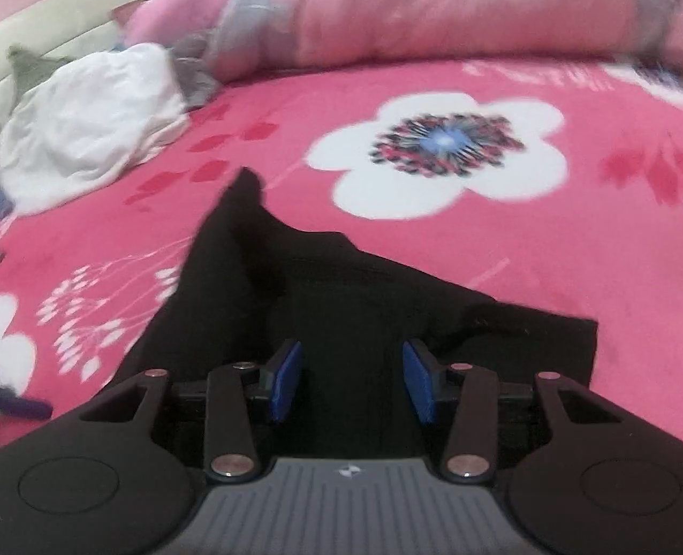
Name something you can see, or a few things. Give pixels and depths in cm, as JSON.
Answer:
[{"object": "crumpled white garment", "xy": [91, 127], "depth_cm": 45.8}]

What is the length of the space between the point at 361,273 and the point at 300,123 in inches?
11.83

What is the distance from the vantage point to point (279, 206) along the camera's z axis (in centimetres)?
32.2

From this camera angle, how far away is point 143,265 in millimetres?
300

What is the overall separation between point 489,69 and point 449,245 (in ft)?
1.137

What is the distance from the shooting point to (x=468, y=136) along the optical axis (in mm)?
345

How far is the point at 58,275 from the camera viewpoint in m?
0.319

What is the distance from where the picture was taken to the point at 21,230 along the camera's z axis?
1.365 ft

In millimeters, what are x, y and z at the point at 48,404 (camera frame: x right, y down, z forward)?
(-198, 89, 207)

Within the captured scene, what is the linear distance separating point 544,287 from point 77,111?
609mm

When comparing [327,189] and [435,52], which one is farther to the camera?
[435,52]

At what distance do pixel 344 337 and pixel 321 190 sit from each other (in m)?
0.179

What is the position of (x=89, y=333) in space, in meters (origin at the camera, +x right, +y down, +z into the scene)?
(-0.185, 0.044, 0.250)

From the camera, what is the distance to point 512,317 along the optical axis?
16.7cm

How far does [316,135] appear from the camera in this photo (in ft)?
1.336

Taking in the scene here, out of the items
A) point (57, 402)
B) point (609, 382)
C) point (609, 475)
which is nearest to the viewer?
point (609, 475)

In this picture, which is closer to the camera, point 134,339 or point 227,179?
point 134,339

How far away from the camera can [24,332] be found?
0.873ft
